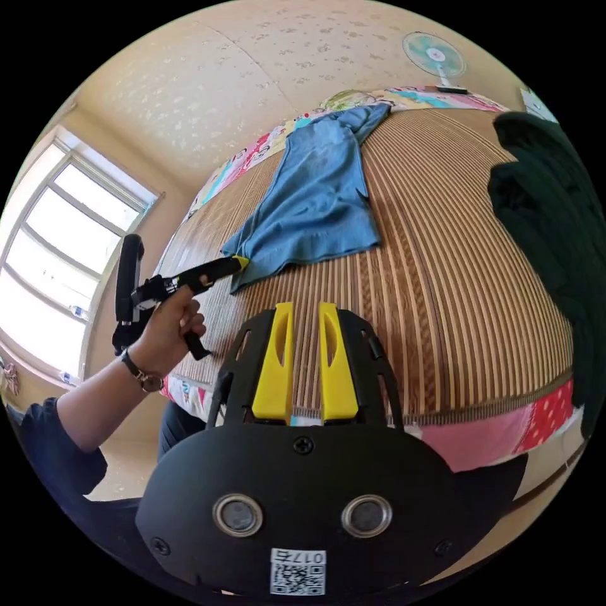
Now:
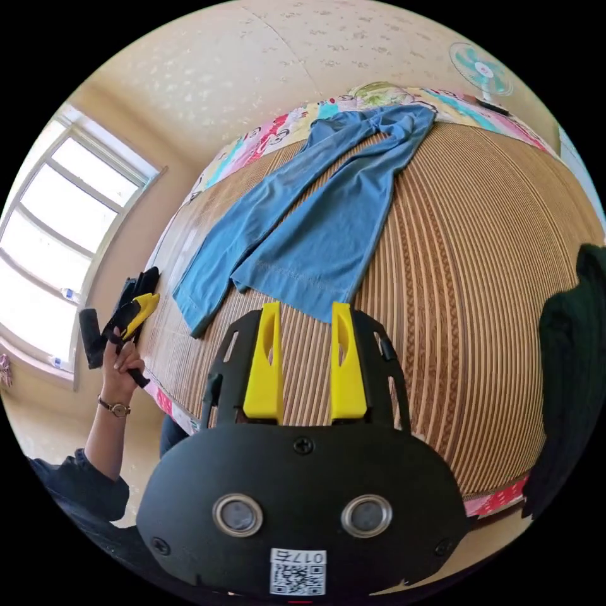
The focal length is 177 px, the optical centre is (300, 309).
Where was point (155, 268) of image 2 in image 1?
[159, 276]
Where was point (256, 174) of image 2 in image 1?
[242, 186]
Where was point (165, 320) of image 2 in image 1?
hidden
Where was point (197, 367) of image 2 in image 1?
hidden
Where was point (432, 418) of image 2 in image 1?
[395, 319]
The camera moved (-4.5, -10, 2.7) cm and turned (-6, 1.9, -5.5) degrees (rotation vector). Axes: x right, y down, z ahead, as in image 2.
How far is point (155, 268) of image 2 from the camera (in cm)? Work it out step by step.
Match in image 1: (159, 276)
Lens distortion: too large to triangulate
Estimated depth ~ 52.5 cm
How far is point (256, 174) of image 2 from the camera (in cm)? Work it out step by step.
Match in image 1: (242, 186)
Lens distortion: too large to triangulate
Estimated depth ~ 45.2 cm
